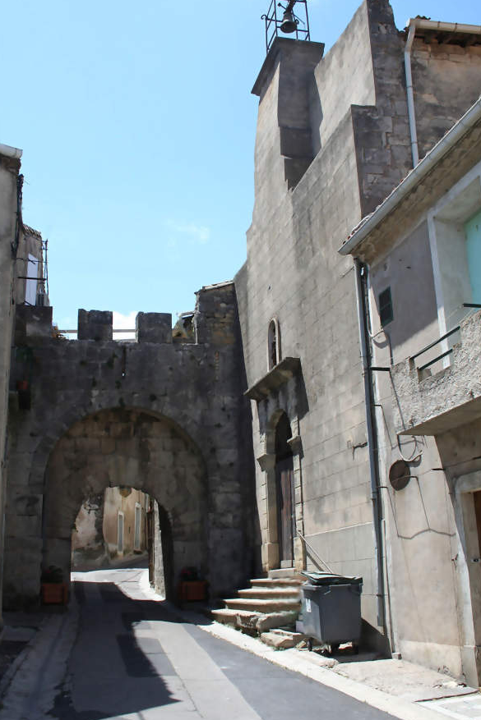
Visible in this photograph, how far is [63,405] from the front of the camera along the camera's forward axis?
1372 cm

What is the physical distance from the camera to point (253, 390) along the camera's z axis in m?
13.1

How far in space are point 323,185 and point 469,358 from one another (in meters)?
5.45

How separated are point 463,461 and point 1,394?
17.4 feet

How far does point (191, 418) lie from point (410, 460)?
6.90 meters

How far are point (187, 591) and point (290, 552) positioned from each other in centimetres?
244

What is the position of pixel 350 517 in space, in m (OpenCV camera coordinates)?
(1.40, 2.00, 9.45)

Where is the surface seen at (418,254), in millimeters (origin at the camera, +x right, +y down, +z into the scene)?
(1885, -1126, 7905)

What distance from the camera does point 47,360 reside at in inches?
547

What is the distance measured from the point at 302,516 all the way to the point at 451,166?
598cm

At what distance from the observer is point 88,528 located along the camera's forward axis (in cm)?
2995

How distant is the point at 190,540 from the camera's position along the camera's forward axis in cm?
1415

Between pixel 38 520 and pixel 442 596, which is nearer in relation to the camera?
pixel 442 596

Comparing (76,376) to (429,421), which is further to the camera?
(76,376)

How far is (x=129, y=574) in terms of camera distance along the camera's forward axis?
2435cm

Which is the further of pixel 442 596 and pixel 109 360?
pixel 109 360

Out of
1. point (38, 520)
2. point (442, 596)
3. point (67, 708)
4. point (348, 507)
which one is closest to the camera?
point (67, 708)

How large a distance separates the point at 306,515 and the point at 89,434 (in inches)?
195

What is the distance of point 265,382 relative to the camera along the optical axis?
1253 centimetres

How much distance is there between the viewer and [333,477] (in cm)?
1008

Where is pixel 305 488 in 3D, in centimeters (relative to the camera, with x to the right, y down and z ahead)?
(98, 194, 1121)

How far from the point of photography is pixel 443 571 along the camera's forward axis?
7.17 meters

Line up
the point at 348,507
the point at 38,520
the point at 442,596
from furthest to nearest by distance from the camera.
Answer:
the point at 38,520 → the point at 348,507 → the point at 442,596
